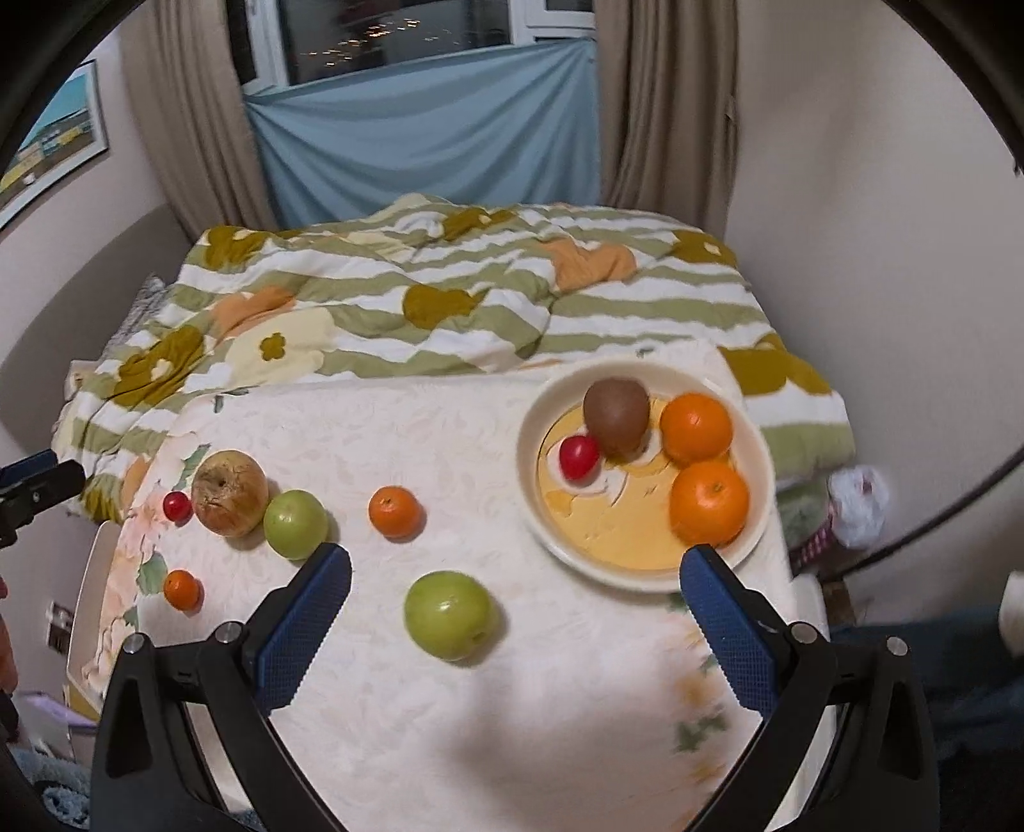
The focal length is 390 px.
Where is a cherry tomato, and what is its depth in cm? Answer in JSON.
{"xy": [578, 456], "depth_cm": 27.5}
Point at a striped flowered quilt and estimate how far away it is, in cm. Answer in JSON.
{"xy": [448, 308], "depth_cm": 71.1}
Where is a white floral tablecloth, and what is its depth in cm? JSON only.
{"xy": [448, 735], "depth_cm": 18.8}
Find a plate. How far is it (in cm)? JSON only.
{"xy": [532, 449], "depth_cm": 29.8}
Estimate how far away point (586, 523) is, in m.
0.27
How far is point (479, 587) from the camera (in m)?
0.21
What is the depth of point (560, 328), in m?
0.72
